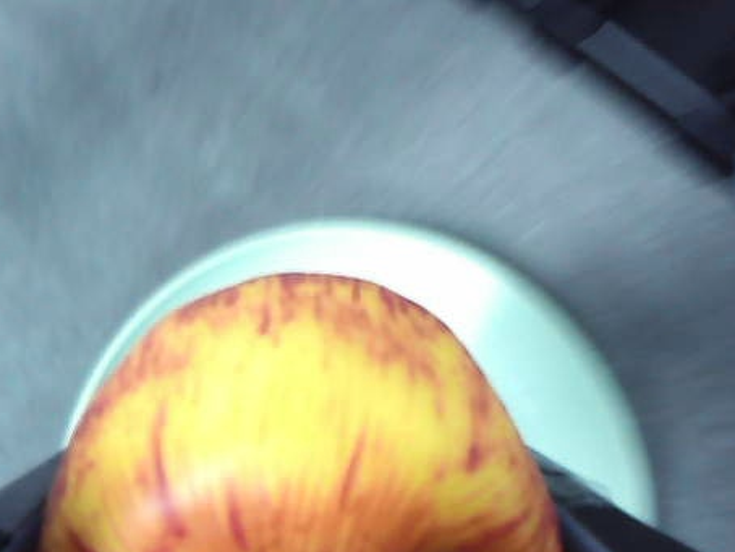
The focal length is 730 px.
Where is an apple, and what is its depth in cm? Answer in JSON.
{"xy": [301, 455], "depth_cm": 8.3}
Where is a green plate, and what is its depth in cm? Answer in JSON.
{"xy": [549, 374], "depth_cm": 25.0}
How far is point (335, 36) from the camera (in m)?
0.305
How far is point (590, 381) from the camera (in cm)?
24.2
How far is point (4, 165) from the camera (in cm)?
31.2
